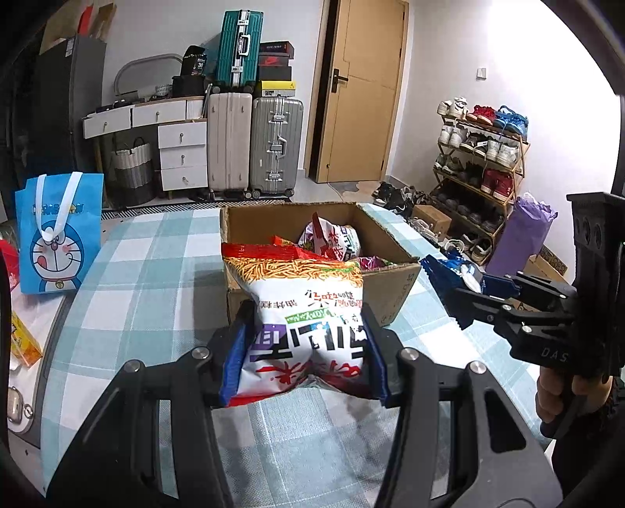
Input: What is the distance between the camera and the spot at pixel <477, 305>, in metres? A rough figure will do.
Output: 0.13 metres
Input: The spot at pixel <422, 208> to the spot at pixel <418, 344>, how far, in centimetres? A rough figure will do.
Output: 146 centimetres
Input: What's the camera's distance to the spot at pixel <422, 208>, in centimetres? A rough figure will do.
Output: 151 centimetres
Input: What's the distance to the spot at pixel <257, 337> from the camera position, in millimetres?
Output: 89 millimetres
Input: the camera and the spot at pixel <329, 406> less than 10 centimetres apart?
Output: No
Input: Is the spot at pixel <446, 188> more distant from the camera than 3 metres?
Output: No
